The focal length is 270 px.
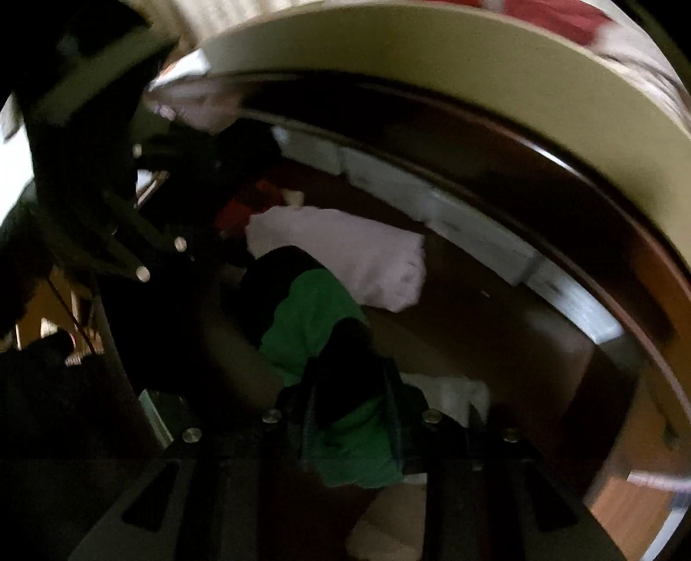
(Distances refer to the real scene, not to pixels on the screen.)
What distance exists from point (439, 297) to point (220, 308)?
195mm

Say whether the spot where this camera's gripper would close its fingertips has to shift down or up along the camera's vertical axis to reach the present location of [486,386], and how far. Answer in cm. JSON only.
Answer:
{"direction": "down", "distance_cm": 3.0}

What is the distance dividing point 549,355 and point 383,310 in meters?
0.149

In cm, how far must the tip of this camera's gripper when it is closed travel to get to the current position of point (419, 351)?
8.5

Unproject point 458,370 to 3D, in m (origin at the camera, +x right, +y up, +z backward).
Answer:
(0.083, -0.055, -0.184)

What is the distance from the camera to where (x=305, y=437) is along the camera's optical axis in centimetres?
7.1

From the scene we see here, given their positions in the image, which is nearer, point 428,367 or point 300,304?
point 300,304

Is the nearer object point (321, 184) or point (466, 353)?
point (466, 353)

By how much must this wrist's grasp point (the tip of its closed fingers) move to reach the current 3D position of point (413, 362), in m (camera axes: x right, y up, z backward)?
(0.048, -0.013, -0.064)

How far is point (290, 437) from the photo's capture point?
0.229 ft

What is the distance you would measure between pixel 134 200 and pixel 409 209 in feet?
0.740

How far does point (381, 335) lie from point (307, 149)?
23.1 centimetres

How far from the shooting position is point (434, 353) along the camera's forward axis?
0.632ft

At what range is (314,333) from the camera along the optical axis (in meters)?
0.116

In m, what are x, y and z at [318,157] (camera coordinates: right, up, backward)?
(-0.035, 0.163, -0.278)

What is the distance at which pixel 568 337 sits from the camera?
17.1 cm

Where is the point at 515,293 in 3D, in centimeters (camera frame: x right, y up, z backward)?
(14.4, 0.4, -19.7)

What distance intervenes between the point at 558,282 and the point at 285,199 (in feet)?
0.925

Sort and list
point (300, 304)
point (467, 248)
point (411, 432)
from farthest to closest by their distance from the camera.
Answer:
1. point (467, 248)
2. point (300, 304)
3. point (411, 432)

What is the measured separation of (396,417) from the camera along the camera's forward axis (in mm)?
78

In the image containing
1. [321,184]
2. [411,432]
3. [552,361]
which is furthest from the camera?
[321,184]

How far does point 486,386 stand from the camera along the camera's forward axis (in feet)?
0.561

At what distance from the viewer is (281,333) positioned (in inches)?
5.01

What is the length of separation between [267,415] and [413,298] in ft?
0.523

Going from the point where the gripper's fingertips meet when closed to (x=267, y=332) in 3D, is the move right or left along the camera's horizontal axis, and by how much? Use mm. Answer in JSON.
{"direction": "left", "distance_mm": 42}

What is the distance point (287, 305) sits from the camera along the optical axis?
129mm

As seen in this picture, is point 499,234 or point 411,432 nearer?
point 411,432
